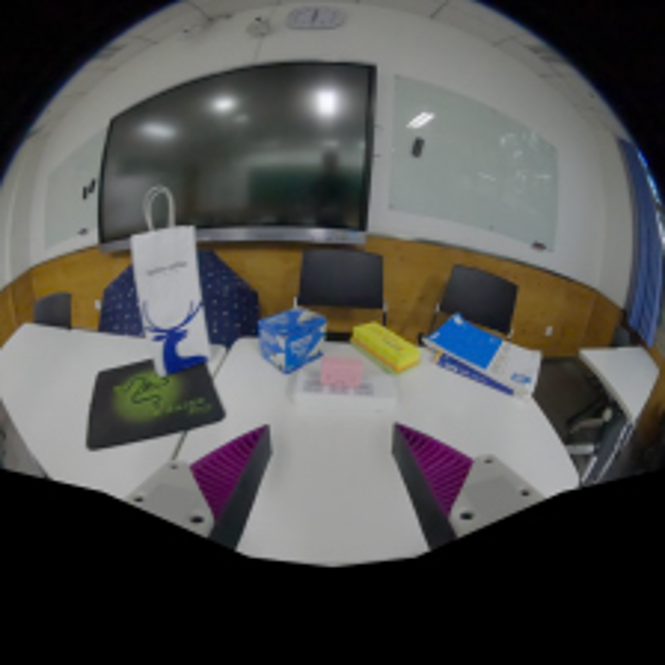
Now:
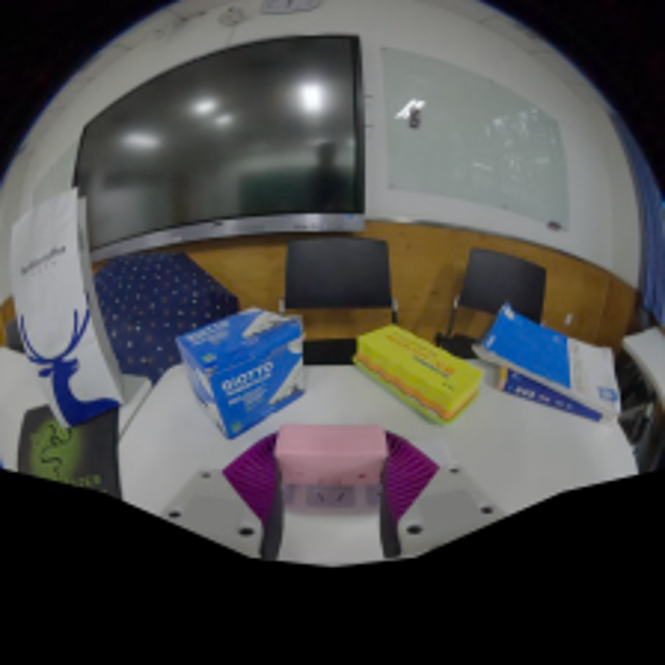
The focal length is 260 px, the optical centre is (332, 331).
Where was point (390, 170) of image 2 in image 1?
[391, 193]
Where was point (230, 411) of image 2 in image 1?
[290, 358]
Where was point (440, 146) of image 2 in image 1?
[437, 174]
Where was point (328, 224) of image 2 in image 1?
[335, 237]
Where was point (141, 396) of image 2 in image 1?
[220, 355]
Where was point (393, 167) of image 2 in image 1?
[394, 191]
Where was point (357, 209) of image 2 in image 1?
[361, 226]
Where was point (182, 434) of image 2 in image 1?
[257, 373]
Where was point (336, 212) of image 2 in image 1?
[343, 227]
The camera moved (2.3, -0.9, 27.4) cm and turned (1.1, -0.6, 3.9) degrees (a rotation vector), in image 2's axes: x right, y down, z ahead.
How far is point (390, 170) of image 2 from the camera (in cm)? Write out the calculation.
In image 1: (391, 193)
Lens distortion: too large to triangulate
Depth by eye ≈ 108.4 cm
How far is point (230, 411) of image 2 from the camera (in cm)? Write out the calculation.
In image 1: (290, 358)
Lens distortion: too large to triangulate
Depth by eye ≈ 22.2 cm
